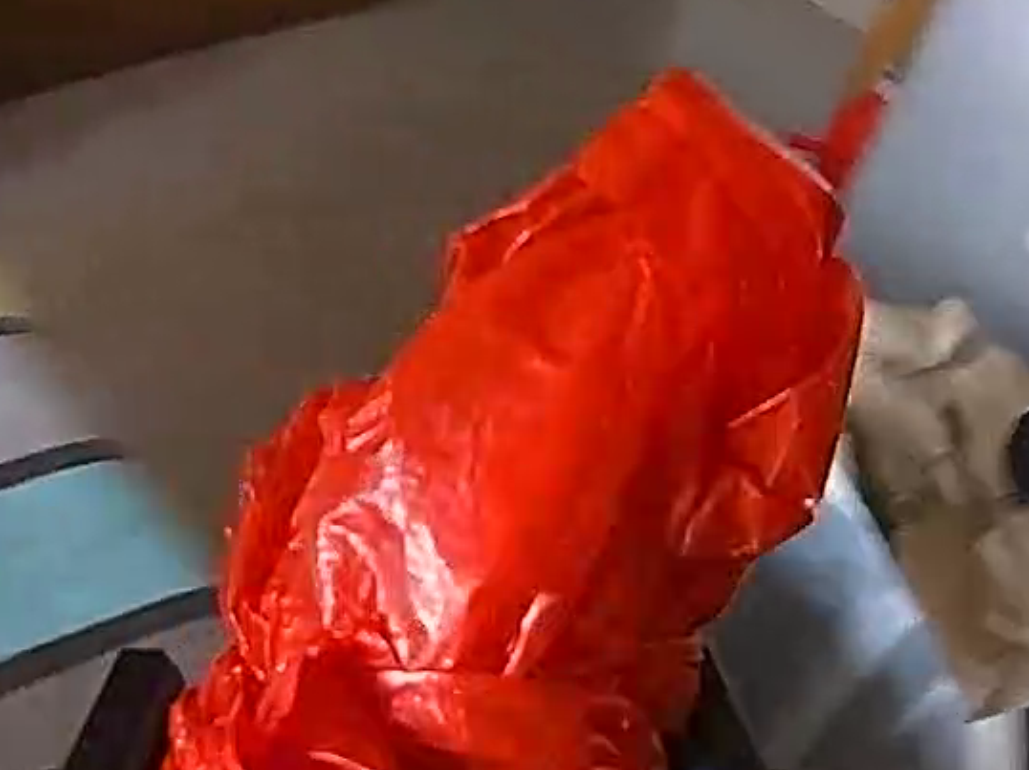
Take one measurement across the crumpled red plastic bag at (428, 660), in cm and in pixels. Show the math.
True size ≈ 4.1 cm
Edges: (219, 594), (672, 738)
Size in the image = sqrt((672 - 219)^2 + (738 - 594)^2) = 475 px
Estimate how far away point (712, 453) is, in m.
0.095
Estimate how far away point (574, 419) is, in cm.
9.0
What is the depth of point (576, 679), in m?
0.090
